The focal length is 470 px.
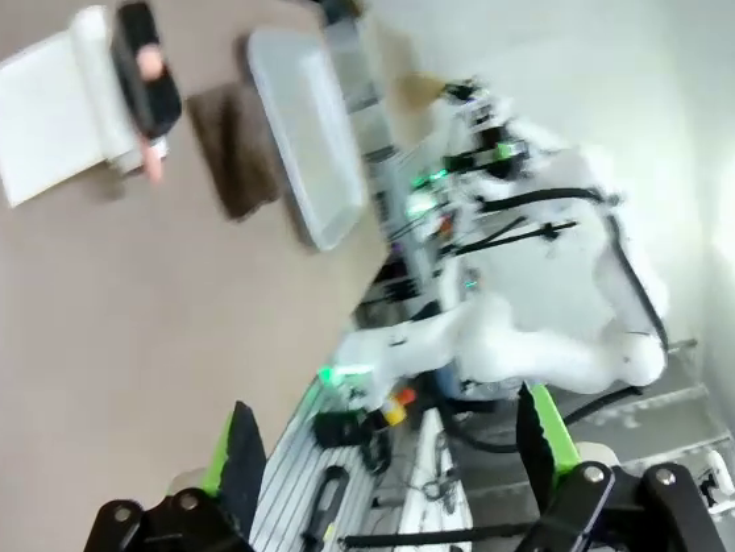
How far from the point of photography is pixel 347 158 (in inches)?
37.44

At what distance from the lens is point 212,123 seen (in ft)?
1.742

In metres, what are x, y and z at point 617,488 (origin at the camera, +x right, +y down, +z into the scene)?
(0.056, 0.048, 0.089)

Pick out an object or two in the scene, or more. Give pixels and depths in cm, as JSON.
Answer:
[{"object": "table", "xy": [66, 316], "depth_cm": 31.4}]

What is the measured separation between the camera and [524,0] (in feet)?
10.609

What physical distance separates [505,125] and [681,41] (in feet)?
10.452

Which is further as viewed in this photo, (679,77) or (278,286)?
(679,77)

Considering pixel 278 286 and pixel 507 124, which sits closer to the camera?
pixel 278 286

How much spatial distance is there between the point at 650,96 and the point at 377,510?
3.621 meters

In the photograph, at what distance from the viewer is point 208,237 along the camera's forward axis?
0.509 m

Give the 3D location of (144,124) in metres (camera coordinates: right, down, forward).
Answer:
(-0.142, -0.096, 0.270)

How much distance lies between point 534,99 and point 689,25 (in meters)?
1.416

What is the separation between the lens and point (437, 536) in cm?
67.3

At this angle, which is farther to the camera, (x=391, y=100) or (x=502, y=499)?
(x=502, y=499)

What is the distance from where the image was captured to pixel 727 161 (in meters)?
2.471

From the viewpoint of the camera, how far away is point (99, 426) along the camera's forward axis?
321mm

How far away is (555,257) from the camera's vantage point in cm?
365.6

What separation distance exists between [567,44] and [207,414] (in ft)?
12.588
